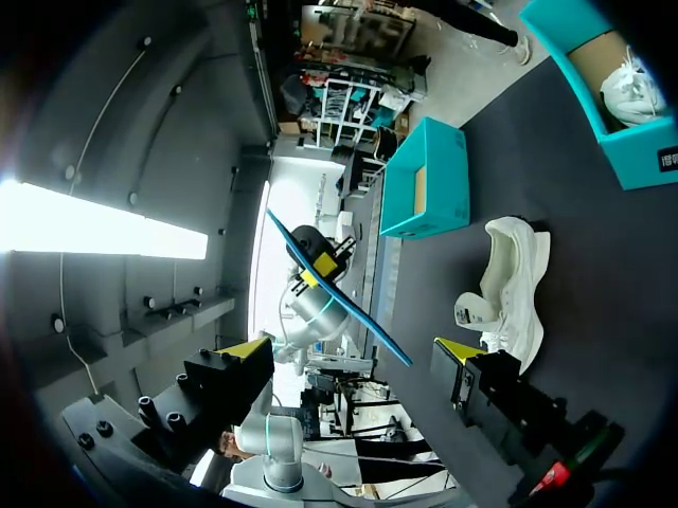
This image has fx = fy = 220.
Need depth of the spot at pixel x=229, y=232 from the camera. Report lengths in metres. about 4.57 meters
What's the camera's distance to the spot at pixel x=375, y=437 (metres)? about 2.13 meters
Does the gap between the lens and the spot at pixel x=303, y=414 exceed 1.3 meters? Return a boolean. true
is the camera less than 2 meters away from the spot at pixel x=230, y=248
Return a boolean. false
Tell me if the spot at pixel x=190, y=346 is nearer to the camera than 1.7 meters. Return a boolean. false
